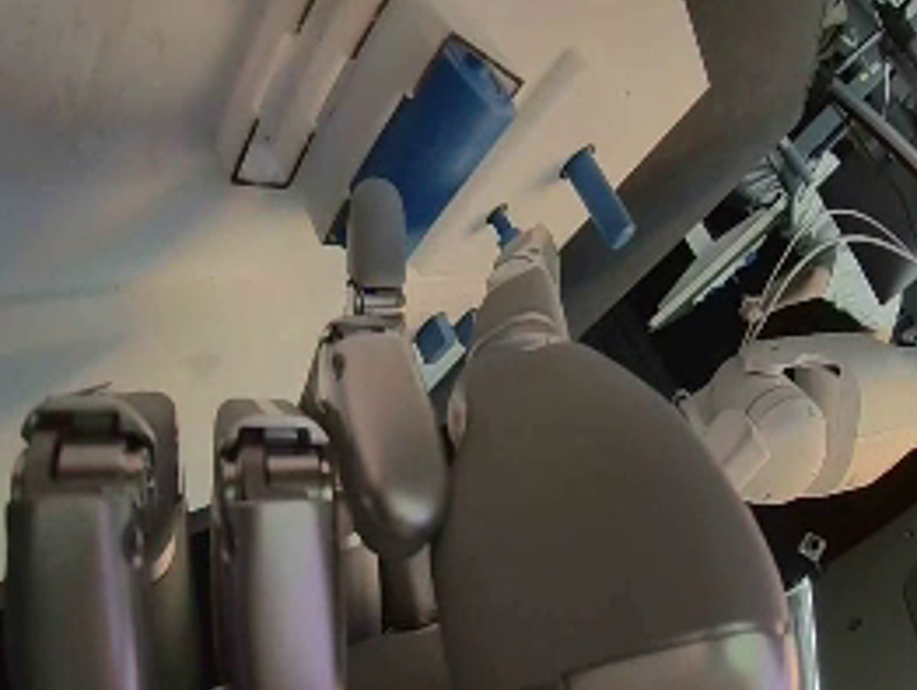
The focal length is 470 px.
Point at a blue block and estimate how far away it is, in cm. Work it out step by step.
Location: (435, 141)
Opposite edges: (395, 114), (471, 171)
Size in the image = sqrt((471 - 395)^2 + (171 - 114)^2) = 95 px
Physical size: about 2.5 cm
Depth = focal length * physical size / size in the image = 470 * 2.5 / 95 = 12.4 cm
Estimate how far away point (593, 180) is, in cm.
22.0
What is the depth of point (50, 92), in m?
0.072
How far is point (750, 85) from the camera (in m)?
0.322
